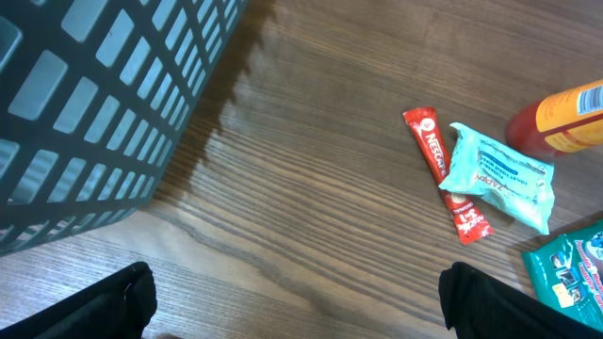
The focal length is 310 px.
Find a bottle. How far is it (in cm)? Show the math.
Pixel: (556, 127)
Endpoints: (550, 96), (567, 152)
Size in the image = √((567 − 550)² + (152 − 96)²) = 59 px
Physical size ≈ 5.7 cm
Depth = focal length × physical size / size in the image = 310 × 5.7 / 59 = 29.9 cm
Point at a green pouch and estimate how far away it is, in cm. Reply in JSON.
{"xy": [563, 265], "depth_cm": 31.3}
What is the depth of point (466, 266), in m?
0.089
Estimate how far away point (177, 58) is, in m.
0.229
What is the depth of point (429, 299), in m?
0.313
